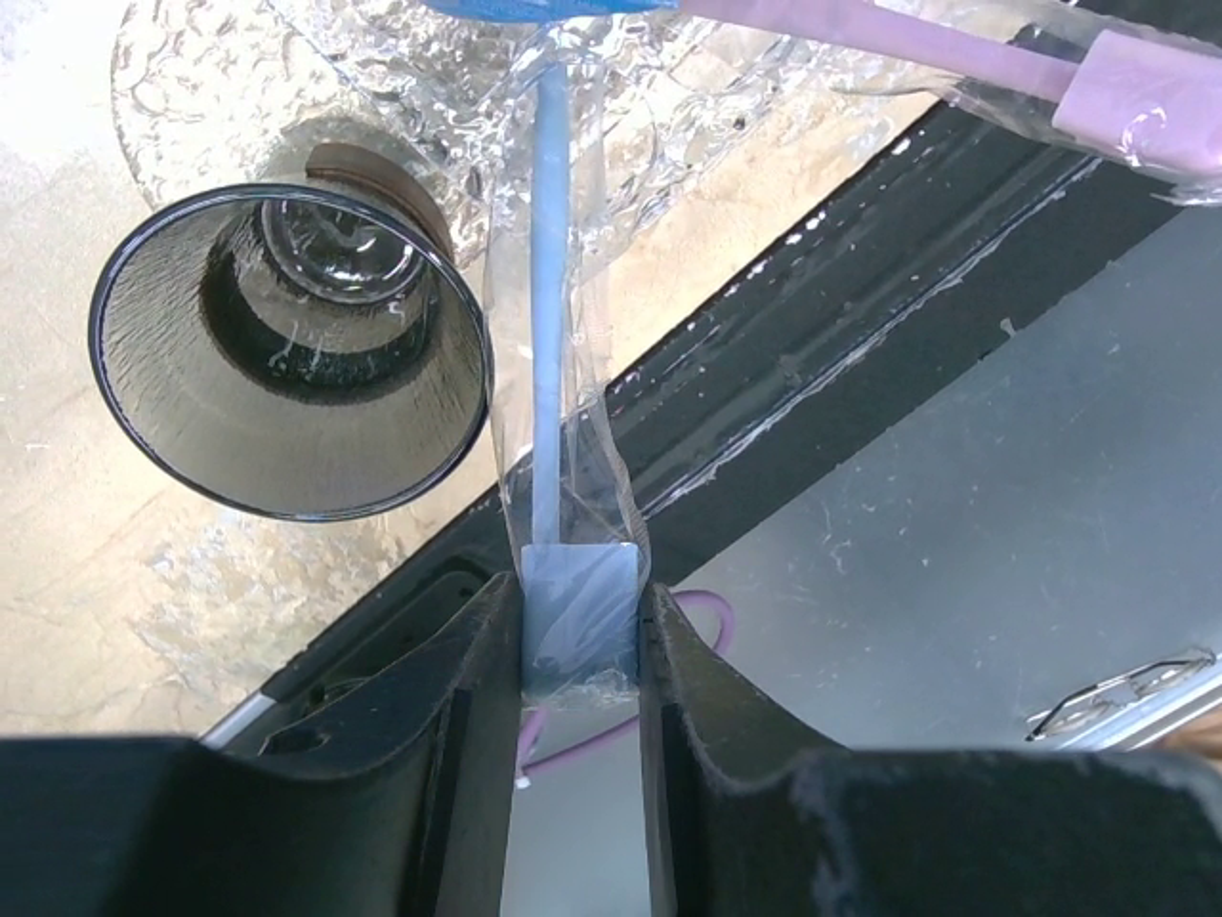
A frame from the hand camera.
Please check if the dark cup's width goes beyond 60mm. (Y/N)
=> Y.
how far away is the dark cup from the camera in this shot
=> ~220mm.
